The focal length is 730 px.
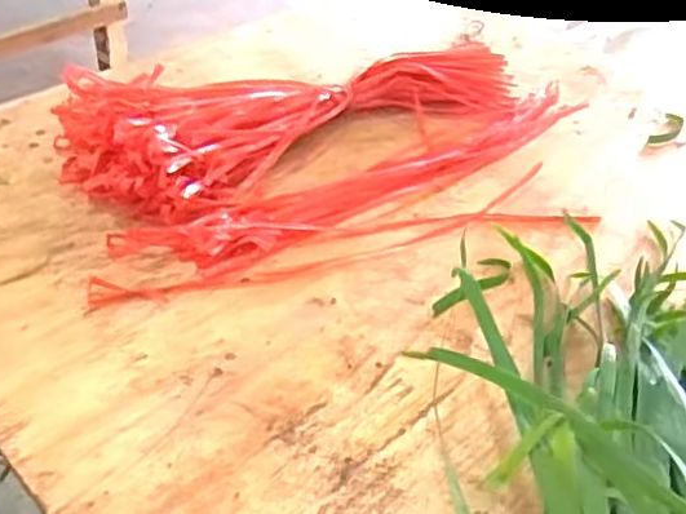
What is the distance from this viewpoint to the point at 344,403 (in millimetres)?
362

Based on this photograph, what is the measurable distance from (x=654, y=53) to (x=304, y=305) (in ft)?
2.995

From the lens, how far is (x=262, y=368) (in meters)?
0.374

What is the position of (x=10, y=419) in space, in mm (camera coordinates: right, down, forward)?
(-156, 76, 341)

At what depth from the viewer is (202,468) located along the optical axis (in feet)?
1.079

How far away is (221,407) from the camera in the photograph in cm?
35.4

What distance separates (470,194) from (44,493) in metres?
0.319

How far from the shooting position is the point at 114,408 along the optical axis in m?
0.350

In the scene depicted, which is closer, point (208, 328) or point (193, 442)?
point (193, 442)

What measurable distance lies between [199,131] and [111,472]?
220 mm

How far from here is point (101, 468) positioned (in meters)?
0.326

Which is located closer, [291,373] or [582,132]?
[291,373]

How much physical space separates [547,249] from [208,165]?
219 millimetres

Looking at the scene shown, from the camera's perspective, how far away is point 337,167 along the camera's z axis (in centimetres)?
52.2

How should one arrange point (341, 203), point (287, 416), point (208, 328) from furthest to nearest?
point (341, 203)
point (208, 328)
point (287, 416)

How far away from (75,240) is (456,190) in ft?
0.822

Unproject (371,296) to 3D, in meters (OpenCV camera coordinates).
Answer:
(0.016, 0.023, 0.420)

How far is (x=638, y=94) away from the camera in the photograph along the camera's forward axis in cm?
63.9

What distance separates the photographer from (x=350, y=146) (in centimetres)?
54.1

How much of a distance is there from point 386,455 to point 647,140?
366 mm

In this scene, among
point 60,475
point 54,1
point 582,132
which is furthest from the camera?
point 54,1

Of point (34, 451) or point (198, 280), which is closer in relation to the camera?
point (34, 451)

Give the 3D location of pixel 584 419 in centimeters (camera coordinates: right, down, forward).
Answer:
(9.1, 6.1, 27.5)
